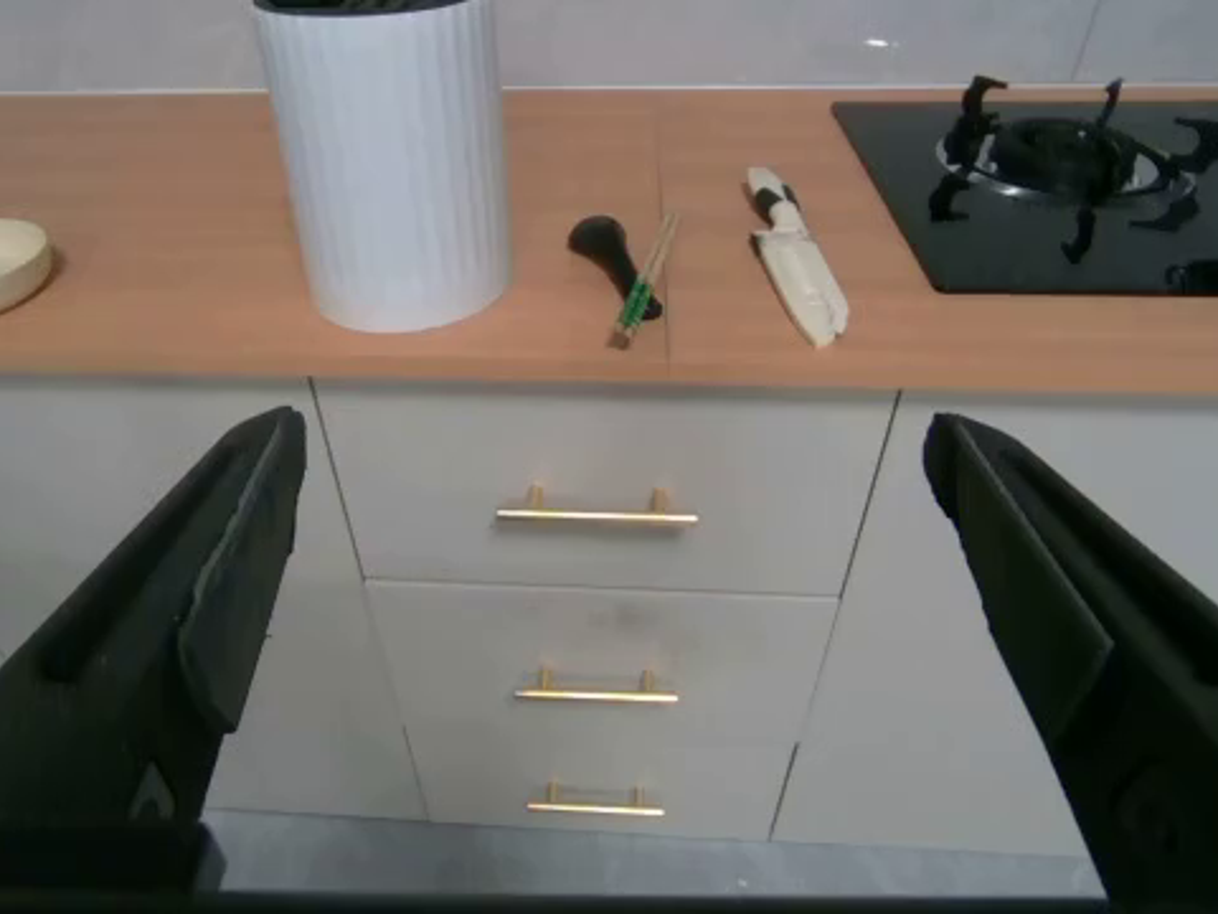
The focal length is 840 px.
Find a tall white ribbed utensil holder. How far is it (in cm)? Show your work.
Pixel: (386, 156)
Edge pixels: (287, 169), (502, 155)
Apparent size = √((502 - 287)² + (169 - 155)²) = 215 px
Actual size ≈ 12.8 cm
Depth = focal length × actual size / apparent size = 840 × 12.8 / 215 = 50.0 cm
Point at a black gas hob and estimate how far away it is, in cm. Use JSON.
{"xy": [1125, 176], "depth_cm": 68.2}
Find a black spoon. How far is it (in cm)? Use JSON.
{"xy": [617, 250], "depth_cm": 58.1}
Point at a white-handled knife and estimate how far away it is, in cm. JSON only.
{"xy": [792, 255], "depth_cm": 58.0}
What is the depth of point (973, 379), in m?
0.51
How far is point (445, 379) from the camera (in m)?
0.52
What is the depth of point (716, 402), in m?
0.53
